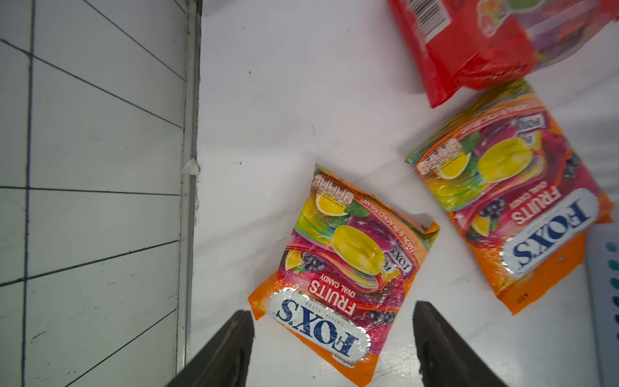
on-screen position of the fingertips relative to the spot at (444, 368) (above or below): above
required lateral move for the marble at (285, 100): left
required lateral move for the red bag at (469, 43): right
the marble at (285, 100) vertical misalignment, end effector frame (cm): up 6.7
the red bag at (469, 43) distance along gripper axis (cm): 13.5
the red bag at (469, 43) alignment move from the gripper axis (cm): right 11.6, up 10.9
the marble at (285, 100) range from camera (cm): 23.3
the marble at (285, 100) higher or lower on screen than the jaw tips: higher
